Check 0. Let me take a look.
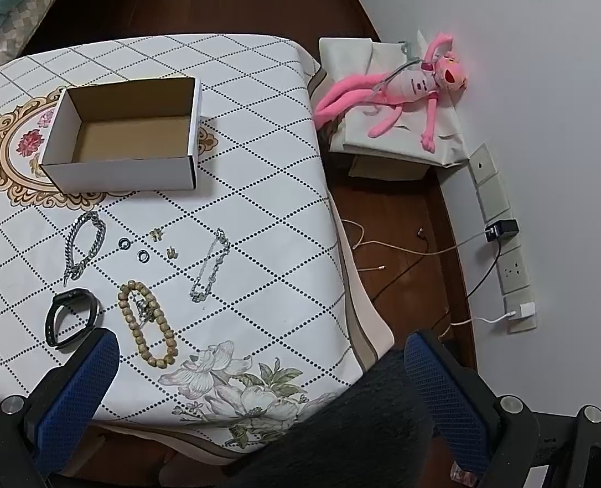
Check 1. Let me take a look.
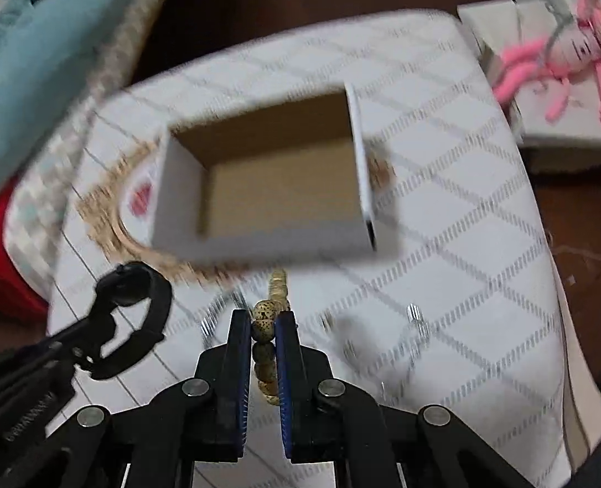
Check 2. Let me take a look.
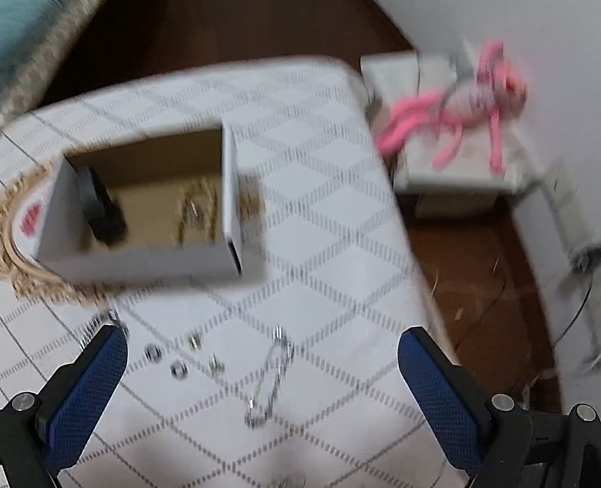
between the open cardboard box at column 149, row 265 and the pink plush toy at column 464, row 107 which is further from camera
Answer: pink plush toy
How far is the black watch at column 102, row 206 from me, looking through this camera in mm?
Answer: 279
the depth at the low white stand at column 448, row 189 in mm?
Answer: 671
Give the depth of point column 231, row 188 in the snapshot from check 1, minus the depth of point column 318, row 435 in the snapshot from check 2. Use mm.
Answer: 97
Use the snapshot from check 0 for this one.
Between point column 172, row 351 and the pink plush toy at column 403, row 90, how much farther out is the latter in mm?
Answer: 486
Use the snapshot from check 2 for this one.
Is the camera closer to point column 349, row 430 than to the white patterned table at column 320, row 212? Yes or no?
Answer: yes
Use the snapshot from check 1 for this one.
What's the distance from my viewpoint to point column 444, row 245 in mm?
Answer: 266
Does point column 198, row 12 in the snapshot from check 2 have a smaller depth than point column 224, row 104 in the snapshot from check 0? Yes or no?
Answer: no
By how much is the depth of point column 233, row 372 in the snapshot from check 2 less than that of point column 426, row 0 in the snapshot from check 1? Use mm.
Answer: 681
